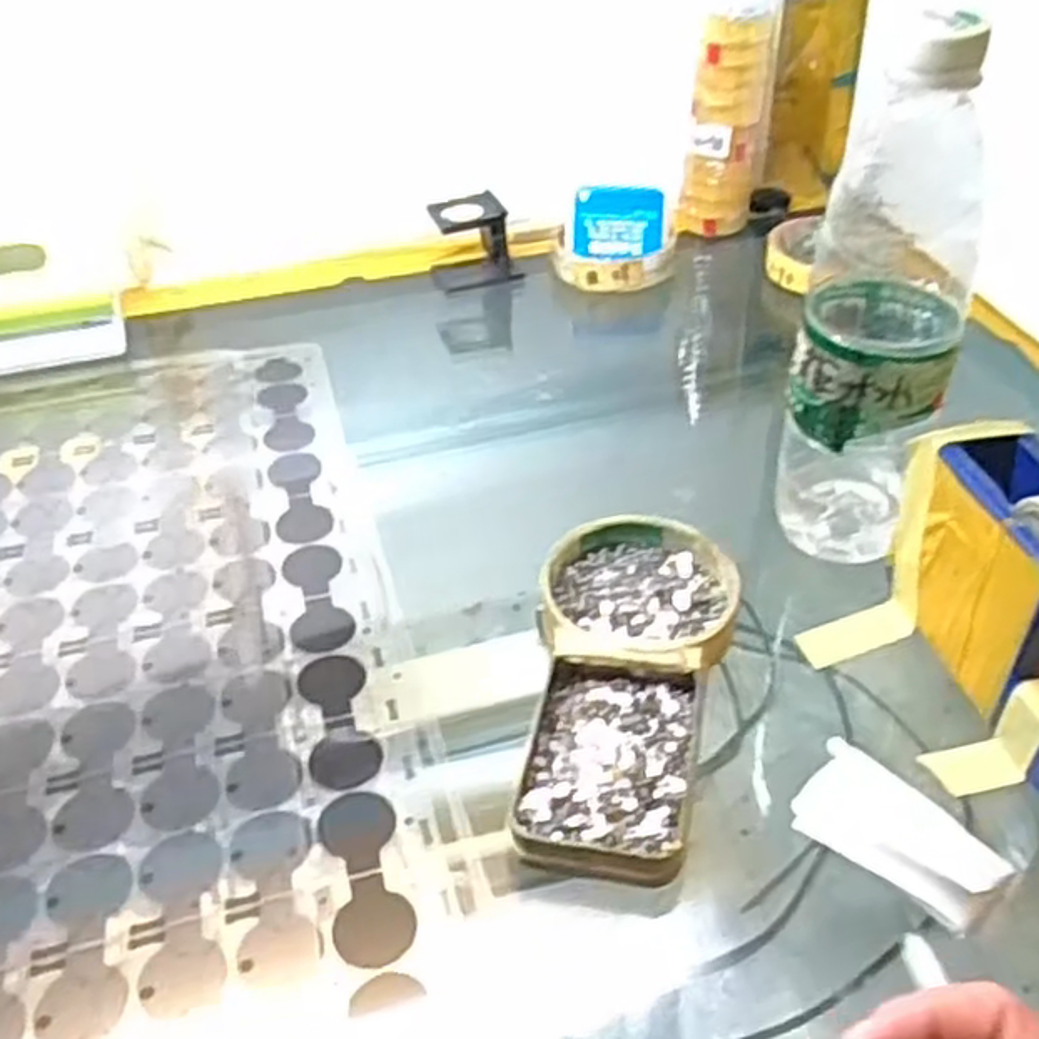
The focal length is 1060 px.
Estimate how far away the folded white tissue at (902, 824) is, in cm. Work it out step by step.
Edge pixels: (808, 778), (996, 898)
Real size ~ 7.6 cm
Size in the image = sqrt((996 - 808)**2 + (898 - 778)**2) = 223 px
Distance = focal length * real size / size in the image = 1060 * 7.6 / 223 = 36.1 cm
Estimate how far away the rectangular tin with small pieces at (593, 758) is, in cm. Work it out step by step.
Edge pixels: (623, 664), (593, 878)
Real size ~ 7.9 cm
Size in the image = sqrt((623 - 593)**2 + (878 - 664)**2) = 216 px
Distance = focal length * real size / size in the image = 1060 * 7.9 / 216 = 38.8 cm
